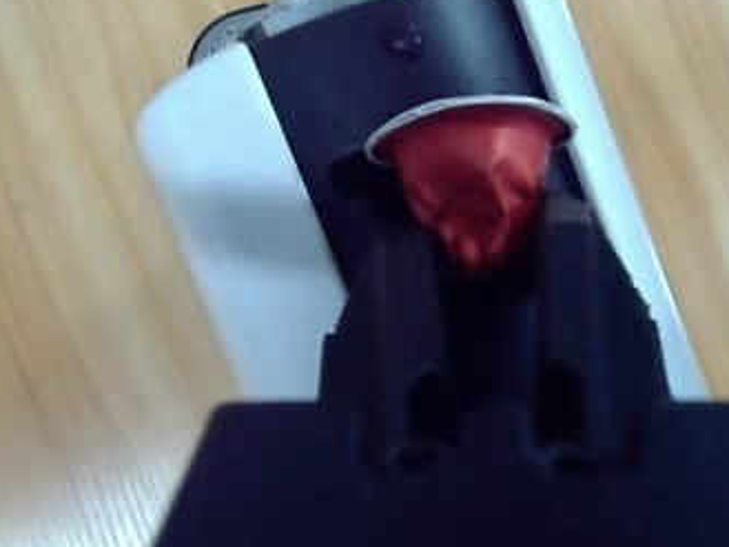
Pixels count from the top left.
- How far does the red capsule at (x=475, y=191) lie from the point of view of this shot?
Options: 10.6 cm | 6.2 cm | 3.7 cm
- 10.6 cm
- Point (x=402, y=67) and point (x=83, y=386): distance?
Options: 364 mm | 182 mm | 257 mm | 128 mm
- 257 mm
